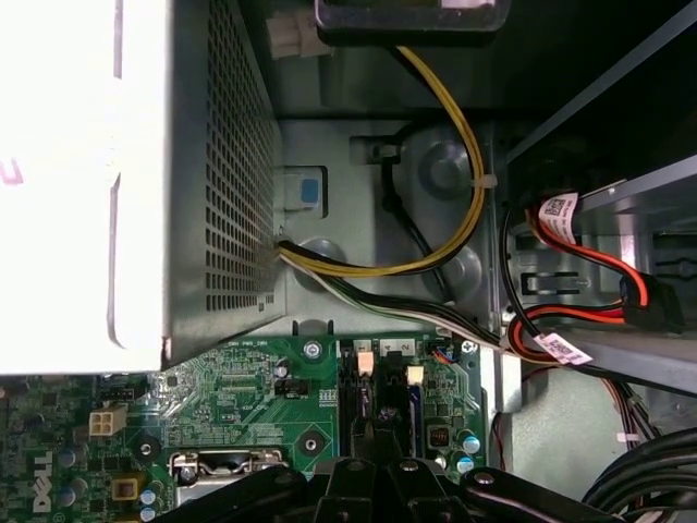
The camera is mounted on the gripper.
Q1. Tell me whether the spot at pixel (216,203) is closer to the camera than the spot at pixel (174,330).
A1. no

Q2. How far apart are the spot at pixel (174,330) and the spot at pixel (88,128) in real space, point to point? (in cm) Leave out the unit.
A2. 3.2

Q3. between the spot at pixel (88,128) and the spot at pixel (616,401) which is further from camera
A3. spot at pixel (616,401)

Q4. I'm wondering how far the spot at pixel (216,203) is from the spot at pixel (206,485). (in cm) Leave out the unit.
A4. 15.6

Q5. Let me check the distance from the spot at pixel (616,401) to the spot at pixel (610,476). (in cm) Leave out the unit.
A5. 3.0

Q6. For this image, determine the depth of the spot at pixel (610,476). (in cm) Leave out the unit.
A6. 15.5

